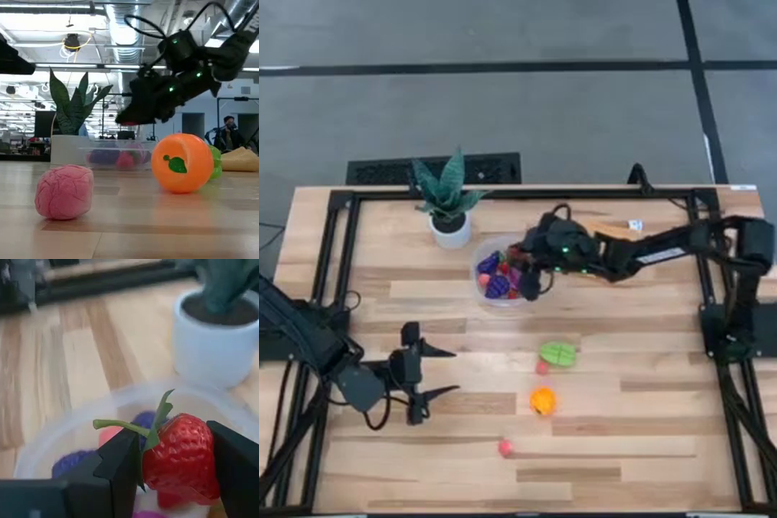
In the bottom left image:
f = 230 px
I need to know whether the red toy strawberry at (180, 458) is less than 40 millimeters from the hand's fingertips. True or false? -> True.
